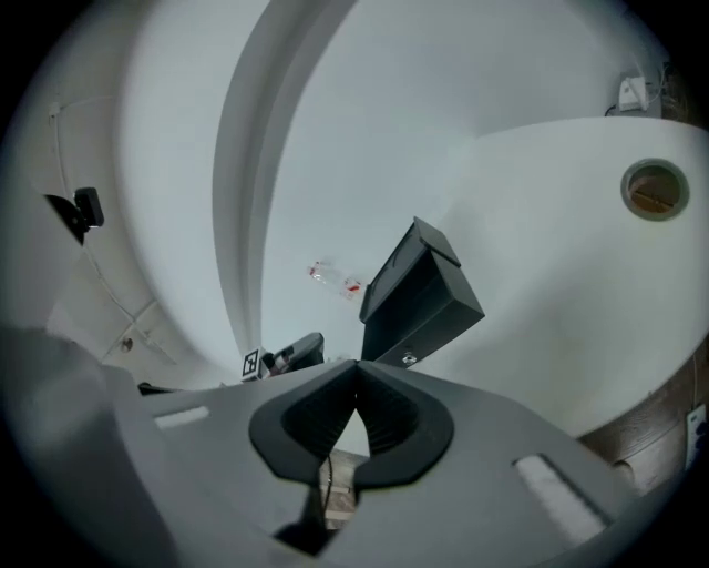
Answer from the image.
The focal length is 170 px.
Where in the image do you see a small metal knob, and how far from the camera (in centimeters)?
(409, 359), 24 cm

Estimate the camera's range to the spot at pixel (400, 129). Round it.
Along the camera's viewing axis, the spot at pixel (400, 129) is 38 cm out.

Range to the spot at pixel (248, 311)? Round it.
The camera's distance to the spot at pixel (248, 311) comes out to 108 cm.

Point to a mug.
The camera can't see the mug from here.

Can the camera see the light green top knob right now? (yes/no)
no

